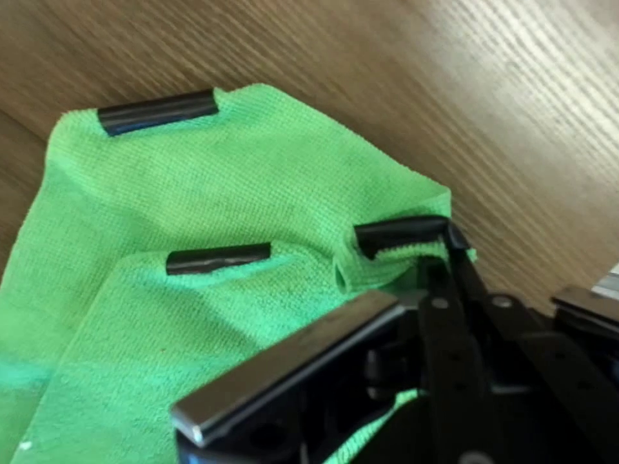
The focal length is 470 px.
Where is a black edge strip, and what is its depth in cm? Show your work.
Position in the image: (141, 115)
Endpoints: (101, 123), (214, 102)
Span in the image = √((214 − 101)² + (123 − 102)²) = 115 px
True span ≈ 4.6 cm
Depth = focal length × true span / span in the image = 470 × 4.6 / 115 = 18.8 cm
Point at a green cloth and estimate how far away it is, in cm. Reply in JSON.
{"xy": [98, 337], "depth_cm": 20.0}
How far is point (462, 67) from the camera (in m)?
0.200
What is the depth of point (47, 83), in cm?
19.8
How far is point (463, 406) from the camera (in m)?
0.083
